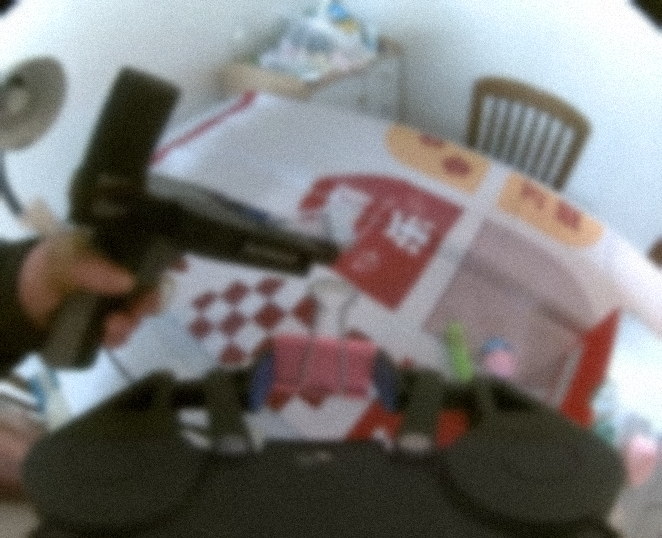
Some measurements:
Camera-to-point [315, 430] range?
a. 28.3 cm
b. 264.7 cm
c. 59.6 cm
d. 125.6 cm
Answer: a
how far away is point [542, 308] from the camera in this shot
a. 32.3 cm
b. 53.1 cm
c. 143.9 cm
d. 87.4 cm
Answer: a
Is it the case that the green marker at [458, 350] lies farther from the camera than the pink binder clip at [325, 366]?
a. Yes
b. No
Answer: a
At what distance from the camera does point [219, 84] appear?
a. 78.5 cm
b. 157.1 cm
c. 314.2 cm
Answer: a
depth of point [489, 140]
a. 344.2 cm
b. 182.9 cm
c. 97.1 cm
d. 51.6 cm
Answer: c
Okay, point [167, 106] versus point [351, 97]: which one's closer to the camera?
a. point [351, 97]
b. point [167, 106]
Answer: b
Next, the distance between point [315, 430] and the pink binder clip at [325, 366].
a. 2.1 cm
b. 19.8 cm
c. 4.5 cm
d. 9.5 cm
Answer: b
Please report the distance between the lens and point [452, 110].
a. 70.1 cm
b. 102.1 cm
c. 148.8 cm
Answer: b
